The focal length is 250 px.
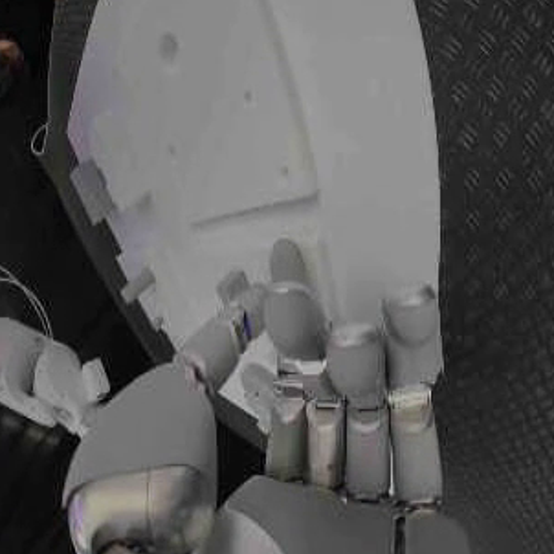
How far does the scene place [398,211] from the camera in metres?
0.095

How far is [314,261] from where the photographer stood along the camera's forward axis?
0.121 m

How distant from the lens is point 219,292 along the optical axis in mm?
152

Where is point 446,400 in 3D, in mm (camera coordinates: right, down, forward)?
(102, 54, 118)

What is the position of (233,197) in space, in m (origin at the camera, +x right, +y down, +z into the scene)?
(-0.023, -0.035, 0.132)

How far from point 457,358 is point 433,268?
0.045 m

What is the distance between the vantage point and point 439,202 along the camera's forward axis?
0.085m

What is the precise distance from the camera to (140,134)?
16.3 centimetres

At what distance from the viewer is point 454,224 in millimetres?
85

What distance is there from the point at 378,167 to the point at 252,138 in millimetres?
56

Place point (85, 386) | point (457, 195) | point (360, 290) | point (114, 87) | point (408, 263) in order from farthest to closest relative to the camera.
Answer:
point (85, 386) → point (114, 87) → point (360, 290) → point (408, 263) → point (457, 195)

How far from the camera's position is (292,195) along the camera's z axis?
111mm

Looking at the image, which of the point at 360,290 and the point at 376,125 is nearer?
the point at 376,125

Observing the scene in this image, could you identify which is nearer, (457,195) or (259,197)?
(457,195)

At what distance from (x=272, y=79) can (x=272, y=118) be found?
13mm

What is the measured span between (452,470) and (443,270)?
0.135 metres

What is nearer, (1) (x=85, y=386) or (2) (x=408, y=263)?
(2) (x=408, y=263)

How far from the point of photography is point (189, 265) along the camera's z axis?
0.699ft

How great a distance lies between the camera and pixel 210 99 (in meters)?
0.111

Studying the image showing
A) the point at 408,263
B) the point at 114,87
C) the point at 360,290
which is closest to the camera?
the point at 408,263

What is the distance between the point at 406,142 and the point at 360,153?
0.061 feet

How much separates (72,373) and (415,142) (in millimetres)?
416

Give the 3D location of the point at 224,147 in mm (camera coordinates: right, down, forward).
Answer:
(-26, -54, 121)
